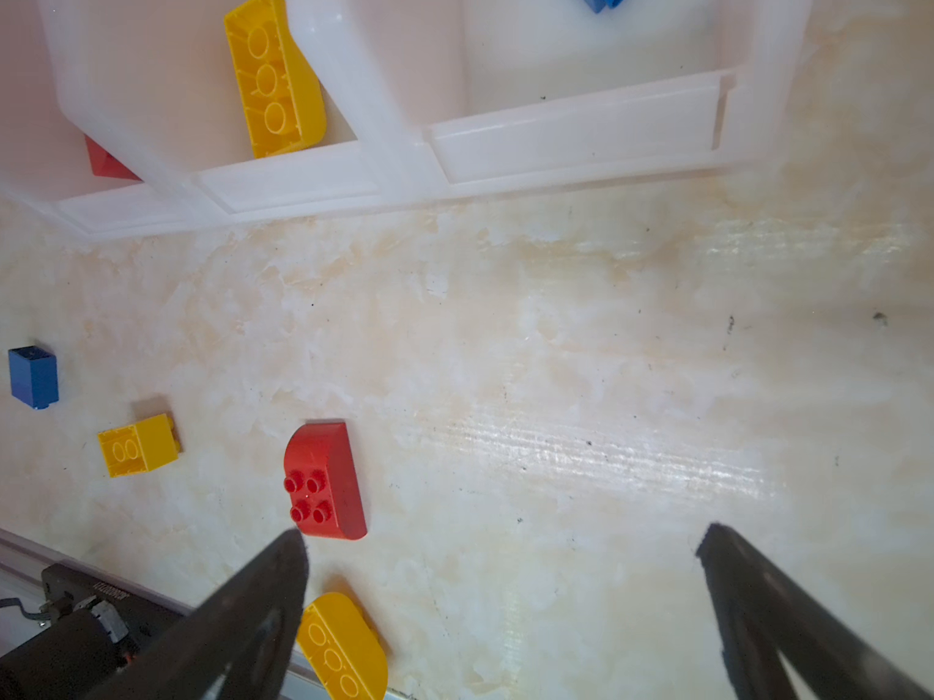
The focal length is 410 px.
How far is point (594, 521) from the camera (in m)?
0.190
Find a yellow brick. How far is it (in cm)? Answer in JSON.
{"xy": [142, 446], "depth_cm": 27.4}
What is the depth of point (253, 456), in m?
0.269
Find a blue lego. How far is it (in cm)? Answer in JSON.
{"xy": [32, 362], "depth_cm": 32.7}
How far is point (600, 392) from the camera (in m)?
0.180
